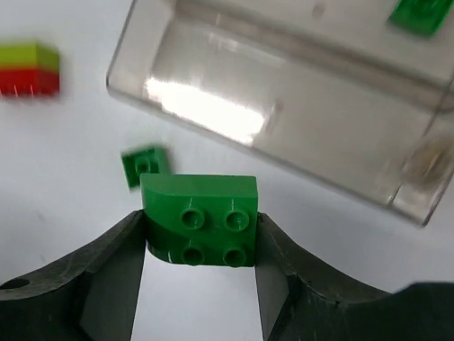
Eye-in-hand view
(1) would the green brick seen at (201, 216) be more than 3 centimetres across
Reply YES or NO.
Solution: YES
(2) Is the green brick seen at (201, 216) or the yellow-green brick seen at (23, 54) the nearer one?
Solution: The green brick is nearer the lens.
